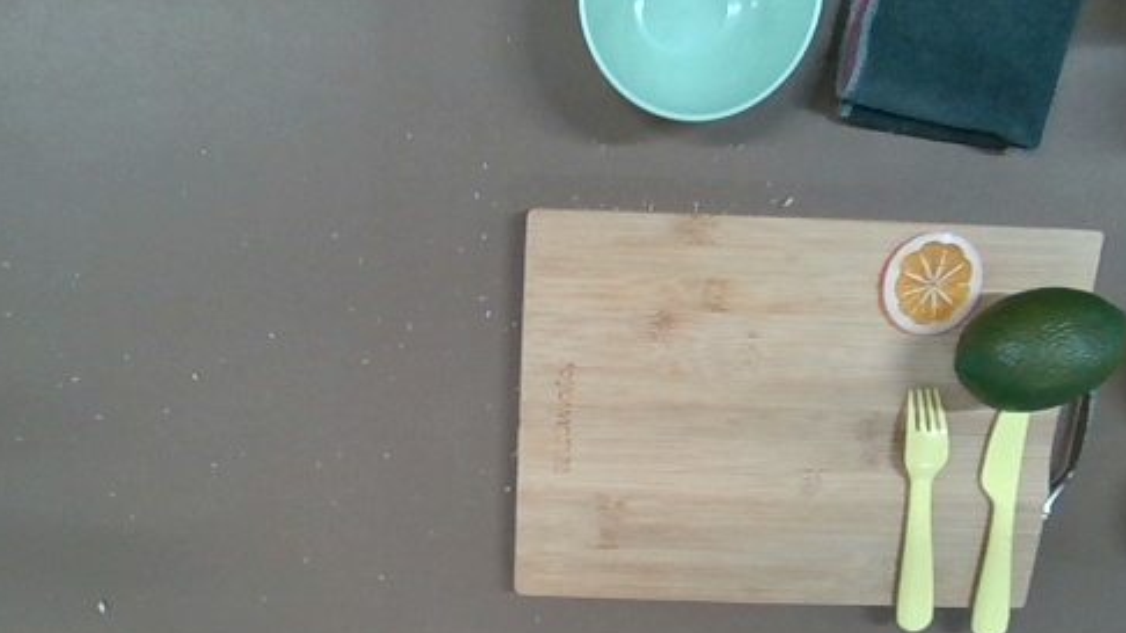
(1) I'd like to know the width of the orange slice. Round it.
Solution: Approximately 6 cm
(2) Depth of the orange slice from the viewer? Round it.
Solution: Approximately 51 cm
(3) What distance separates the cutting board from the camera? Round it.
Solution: Approximately 53 cm
